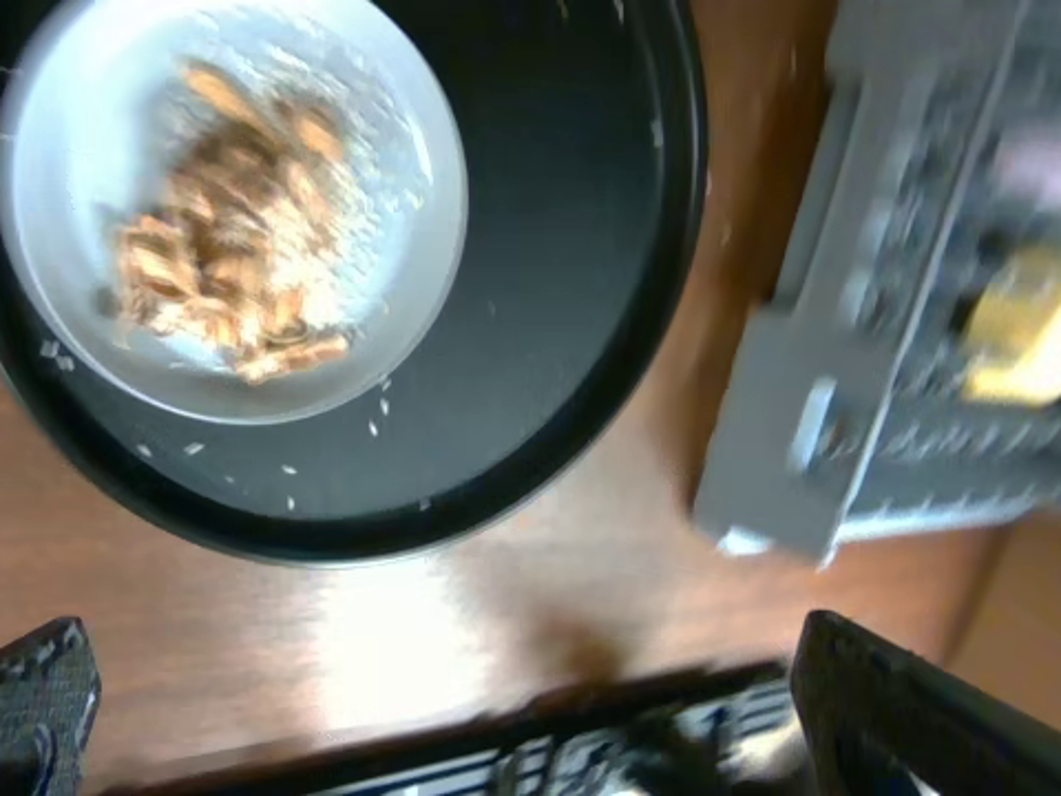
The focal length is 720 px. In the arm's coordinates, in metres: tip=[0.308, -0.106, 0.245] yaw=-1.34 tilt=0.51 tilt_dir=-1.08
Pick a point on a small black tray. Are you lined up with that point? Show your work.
Small black tray: at (569, 74)
Spot straight below the gripper: (173, 311)
Offset right in the image ~ 0.203 m
Offset up in the image ~ 0.102 m
Image right, in the arm's axes = (cos(yaw), sin(yaw)) = (cos(-1.34), sin(-1.34)) = (0.229, -0.973)
Image up, in the arm's axes = (-sin(yaw), cos(yaw)) = (0.973, 0.229)
Move = offset right * image right + offset up * image up = 0.203 * (0.229, -0.973) + 0.102 * (0.973, 0.229) = (0.146, -0.174) m
Goal = tip + move = (0.308, -0.106) + (0.146, -0.174) = (0.454, -0.280) m
Distance to move = sqrt(0.146**2 + (-0.174)**2) = 0.227 m
Lined up (within 0.02 m)? 0.227 >= 0.02, so no
